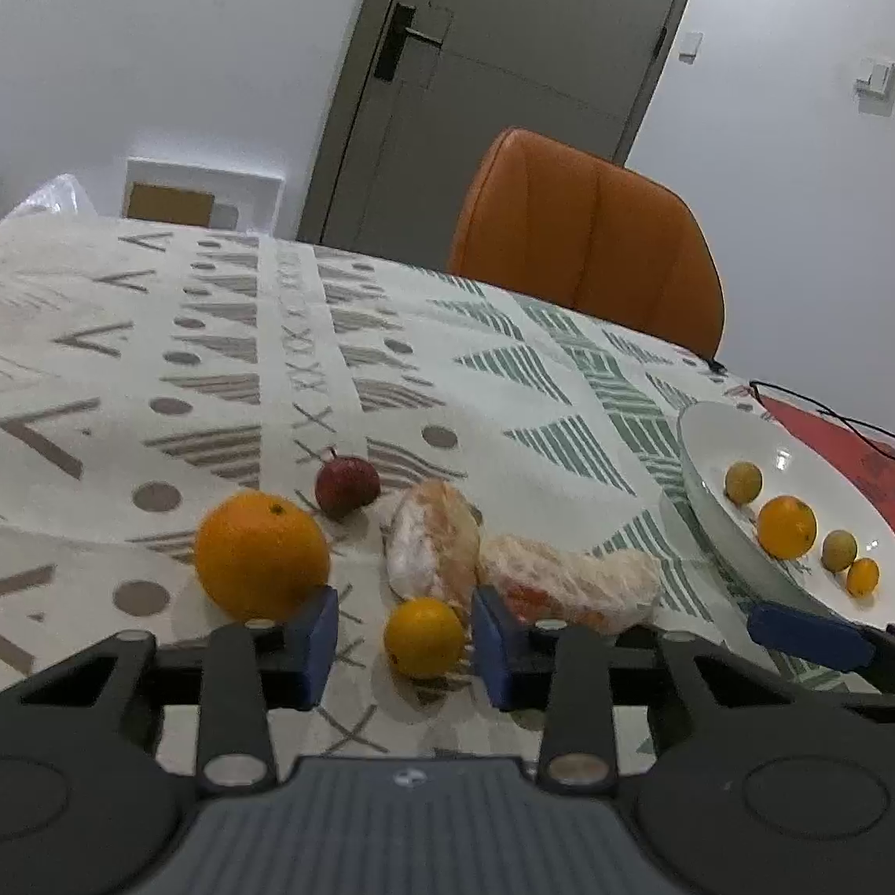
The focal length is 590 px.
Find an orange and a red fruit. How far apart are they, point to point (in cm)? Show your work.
Orange: pixel (262, 554), depth ≈ 16.2 cm
Red fruit: pixel (345, 483), depth ≈ 22.0 cm
Offset in the image plane ≈ 2.5 cm
Depth offset = 22.0 - 16.2 = 5.8 cm
Straight-line distance = √(offset in the image plane² + depth offset²) = √(2.5² + 5.8²) = 6.3 cm
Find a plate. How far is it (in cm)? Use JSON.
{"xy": [717, 434], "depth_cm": 34.6}
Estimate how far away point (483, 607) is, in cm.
12.7
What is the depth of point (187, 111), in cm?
131.9
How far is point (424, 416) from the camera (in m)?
0.291
